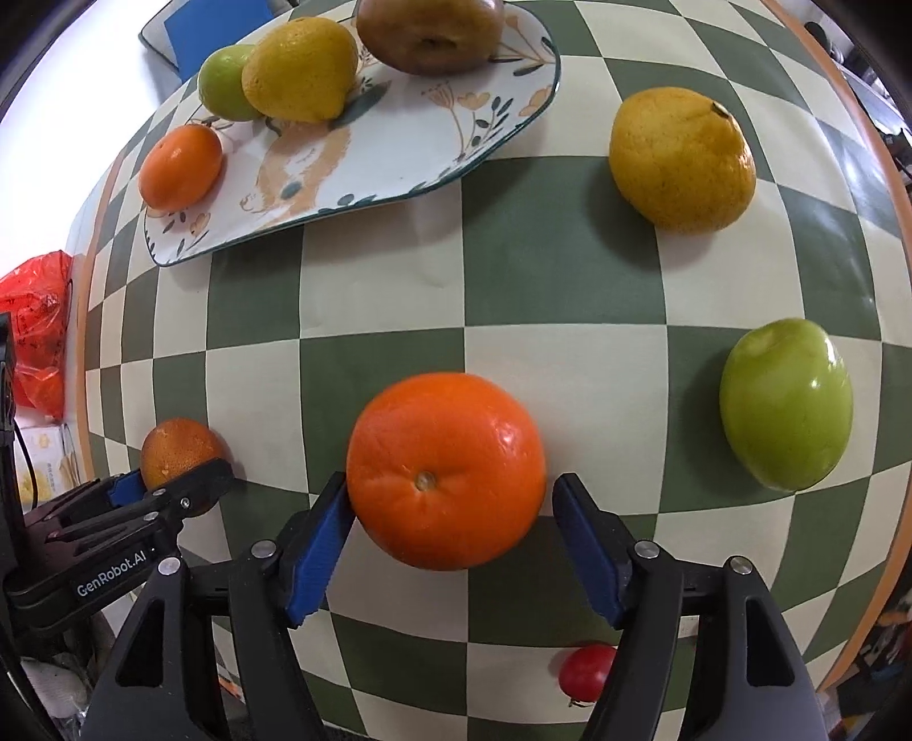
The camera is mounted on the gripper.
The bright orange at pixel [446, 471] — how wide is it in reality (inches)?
2.3
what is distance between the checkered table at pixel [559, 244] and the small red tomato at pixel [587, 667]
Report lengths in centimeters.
18.1
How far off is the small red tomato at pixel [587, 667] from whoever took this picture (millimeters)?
110
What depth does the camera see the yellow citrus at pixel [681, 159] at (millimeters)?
70
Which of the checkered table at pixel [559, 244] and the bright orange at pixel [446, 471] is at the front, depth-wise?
bright orange
